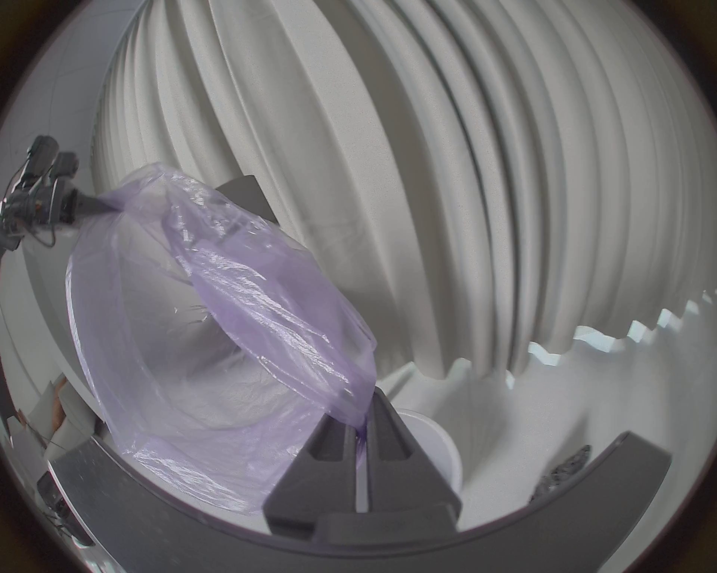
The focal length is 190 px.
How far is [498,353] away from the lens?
0.398m

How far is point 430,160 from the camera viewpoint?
1.040ft

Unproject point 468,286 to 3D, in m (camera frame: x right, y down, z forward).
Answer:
(0.232, -0.001, 0.373)

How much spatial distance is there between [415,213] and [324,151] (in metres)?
0.234

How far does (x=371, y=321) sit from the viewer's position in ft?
1.742

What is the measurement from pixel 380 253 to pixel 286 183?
0.871ft

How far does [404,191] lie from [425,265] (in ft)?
0.464

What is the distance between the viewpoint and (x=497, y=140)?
0.199m

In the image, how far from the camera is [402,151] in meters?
0.286

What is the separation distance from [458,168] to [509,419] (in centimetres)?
58.1

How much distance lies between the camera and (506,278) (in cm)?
29.5

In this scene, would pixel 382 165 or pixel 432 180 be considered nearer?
pixel 382 165

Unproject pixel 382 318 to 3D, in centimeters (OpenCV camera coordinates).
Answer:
(6.9, 8.7, 53.5)

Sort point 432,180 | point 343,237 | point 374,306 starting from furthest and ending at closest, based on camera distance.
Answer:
point 374,306 > point 343,237 > point 432,180

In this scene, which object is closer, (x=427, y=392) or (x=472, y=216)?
(x=472, y=216)

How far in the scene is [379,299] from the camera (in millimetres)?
510

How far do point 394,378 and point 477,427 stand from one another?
1.011ft

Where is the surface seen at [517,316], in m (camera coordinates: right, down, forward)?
(0.337, 0.062, 0.336)

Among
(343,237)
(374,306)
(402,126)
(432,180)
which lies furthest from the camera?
(374,306)

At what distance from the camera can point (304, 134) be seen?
0.330 metres

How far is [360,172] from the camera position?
0.356m

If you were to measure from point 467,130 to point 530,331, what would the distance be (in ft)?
1.377

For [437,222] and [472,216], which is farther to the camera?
[437,222]
